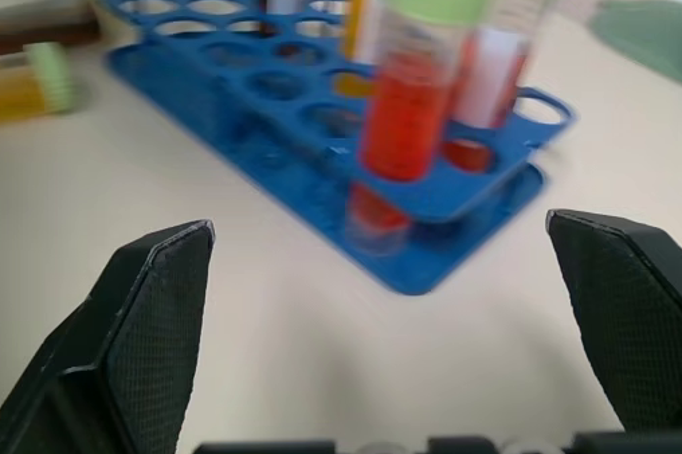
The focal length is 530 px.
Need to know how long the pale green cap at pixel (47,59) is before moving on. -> About 3.3 cm.
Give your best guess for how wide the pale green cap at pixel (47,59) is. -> It's about 1.6 cm across.
